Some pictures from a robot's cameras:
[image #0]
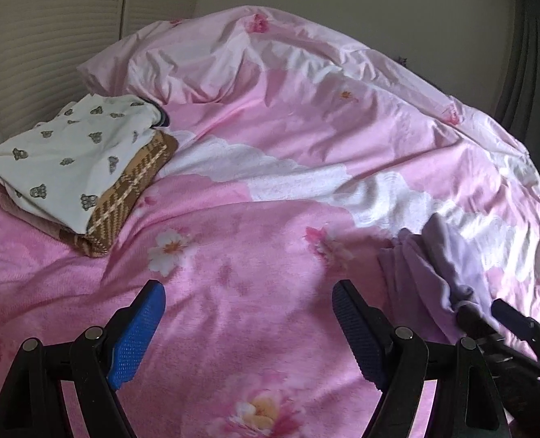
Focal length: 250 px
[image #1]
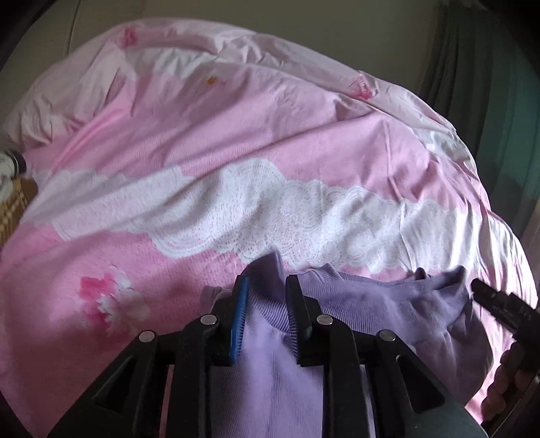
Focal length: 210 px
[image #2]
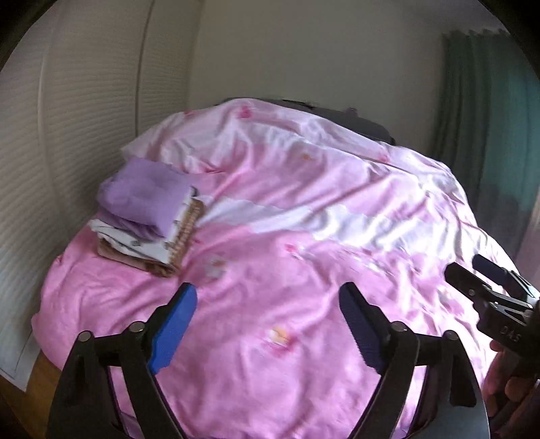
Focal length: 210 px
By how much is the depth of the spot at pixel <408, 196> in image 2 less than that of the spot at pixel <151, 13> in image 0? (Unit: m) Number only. 0.478
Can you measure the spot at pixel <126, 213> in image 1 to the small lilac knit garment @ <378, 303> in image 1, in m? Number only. 0.267
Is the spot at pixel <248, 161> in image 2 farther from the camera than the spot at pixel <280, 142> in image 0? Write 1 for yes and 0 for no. 1
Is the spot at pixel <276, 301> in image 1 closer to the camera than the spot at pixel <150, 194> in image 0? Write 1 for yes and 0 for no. 1
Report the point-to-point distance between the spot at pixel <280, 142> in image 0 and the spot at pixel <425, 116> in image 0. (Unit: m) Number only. 0.410
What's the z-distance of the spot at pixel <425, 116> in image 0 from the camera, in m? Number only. 0.510
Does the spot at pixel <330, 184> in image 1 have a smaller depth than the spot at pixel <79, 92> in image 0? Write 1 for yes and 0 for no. 1
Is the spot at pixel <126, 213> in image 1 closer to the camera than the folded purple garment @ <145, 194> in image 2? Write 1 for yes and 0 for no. 1
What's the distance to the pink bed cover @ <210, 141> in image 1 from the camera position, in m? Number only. 0.272
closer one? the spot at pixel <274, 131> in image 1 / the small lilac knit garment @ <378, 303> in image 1 small lilac knit garment @ <378, 303> in image 1
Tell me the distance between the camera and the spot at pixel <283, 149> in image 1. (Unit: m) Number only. 0.264
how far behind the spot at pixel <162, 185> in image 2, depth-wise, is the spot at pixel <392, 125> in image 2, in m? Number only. 1.525
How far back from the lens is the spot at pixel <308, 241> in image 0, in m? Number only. 0.286
